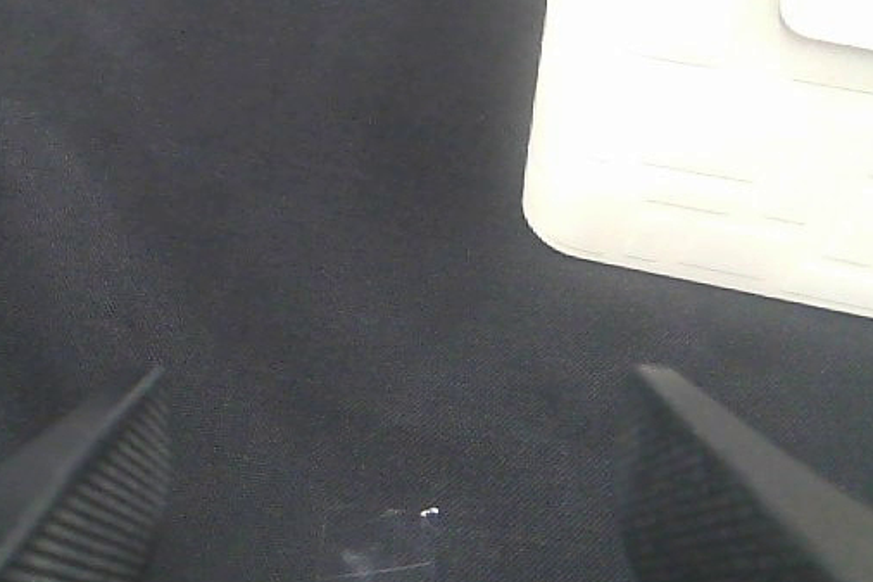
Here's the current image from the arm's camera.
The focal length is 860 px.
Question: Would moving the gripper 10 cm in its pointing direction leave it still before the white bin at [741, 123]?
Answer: yes

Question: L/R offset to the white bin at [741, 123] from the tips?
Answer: right: 0.140 m

